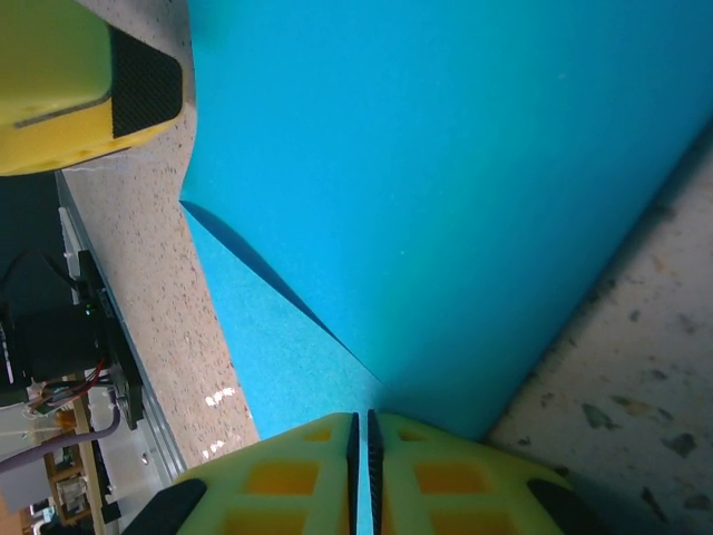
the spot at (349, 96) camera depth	83 millimeters
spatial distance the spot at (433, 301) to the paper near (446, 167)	23 millimeters
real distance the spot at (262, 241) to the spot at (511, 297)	79 millimeters
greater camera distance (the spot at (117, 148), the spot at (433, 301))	the spot at (117, 148)
